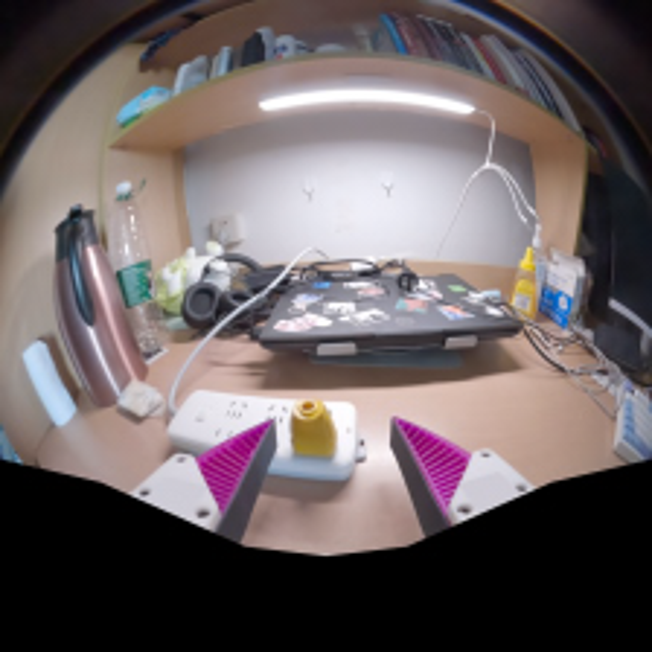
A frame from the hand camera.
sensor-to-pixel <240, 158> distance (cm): 59
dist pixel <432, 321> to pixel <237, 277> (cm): 46
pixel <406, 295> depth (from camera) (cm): 38
